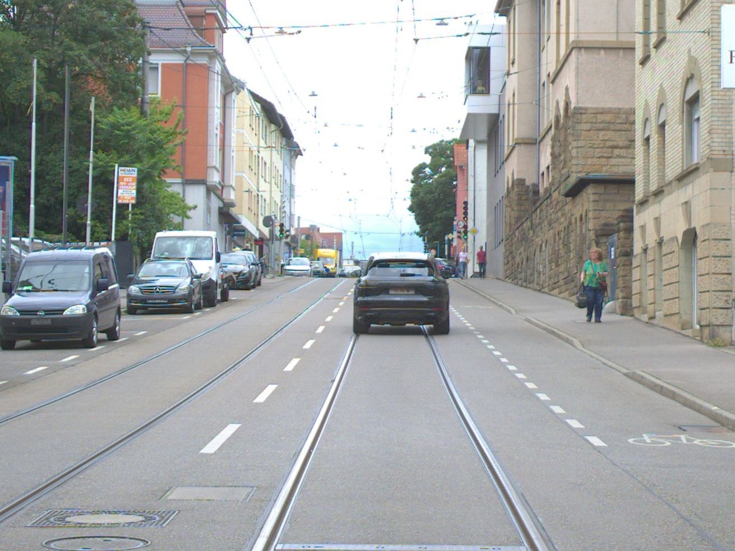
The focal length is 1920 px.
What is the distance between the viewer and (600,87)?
198 feet

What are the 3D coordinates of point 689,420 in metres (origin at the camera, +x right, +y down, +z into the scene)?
(3.43, 1.53, 20.37)

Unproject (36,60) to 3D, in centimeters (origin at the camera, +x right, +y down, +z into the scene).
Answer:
(-1185, -765, 6920)

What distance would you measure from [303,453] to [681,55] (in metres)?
26.5

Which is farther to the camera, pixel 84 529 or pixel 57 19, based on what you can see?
pixel 57 19

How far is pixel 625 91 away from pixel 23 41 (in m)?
21.9

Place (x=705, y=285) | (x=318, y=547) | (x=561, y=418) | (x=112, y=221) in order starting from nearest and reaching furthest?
(x=318, y=547) < (x=561, y=418) < (x=705, y=285) < (x=112, y=221)

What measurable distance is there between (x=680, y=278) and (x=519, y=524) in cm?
2938

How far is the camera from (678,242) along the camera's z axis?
41610 mm

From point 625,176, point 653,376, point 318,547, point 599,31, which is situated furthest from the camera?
point 599,31

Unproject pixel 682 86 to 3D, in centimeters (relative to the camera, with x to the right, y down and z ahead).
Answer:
(669, -398, 4065)

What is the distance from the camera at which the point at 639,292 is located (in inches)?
1883

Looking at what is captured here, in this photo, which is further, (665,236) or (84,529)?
(665,236)

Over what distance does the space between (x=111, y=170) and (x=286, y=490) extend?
4902 cm

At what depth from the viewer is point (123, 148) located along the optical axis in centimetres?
7382

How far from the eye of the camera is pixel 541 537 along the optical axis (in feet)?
35.4

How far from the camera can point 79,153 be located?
231 feet

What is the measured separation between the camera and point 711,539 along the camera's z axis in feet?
34.8

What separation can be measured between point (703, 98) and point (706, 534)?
27.5 meters

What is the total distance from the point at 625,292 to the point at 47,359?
1008 inches

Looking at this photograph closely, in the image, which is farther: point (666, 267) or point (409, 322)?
point (666, 267)

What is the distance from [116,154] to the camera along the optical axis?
69.6 m

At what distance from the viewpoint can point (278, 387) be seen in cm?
2387
